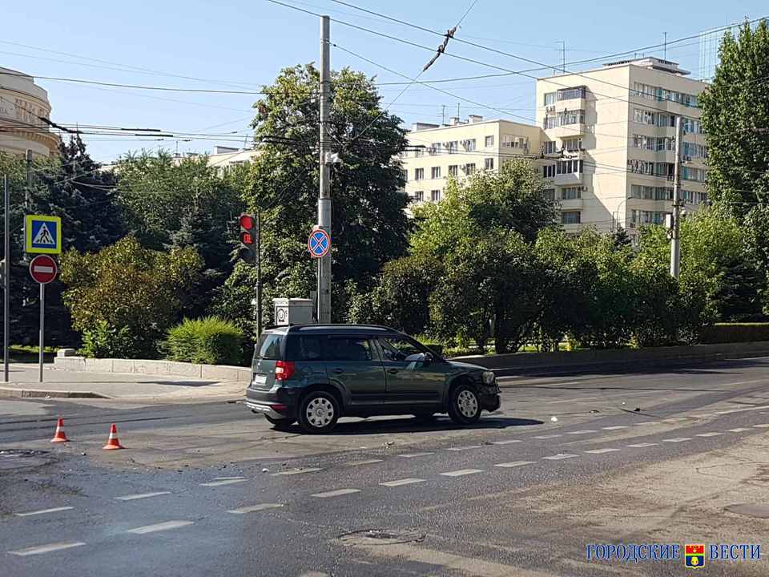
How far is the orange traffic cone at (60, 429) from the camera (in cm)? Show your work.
Edge pixels: (58, 416), (64, 442)
Real span ≈ 39.7 cm
Apparent span = √((64 - 58)² + (442 - 416)²) = 27 px
Focal length ≈ 940 px
Depth = focal length · real span / apparent span = 940 · 39.7 / 27 = 1382.1 cm
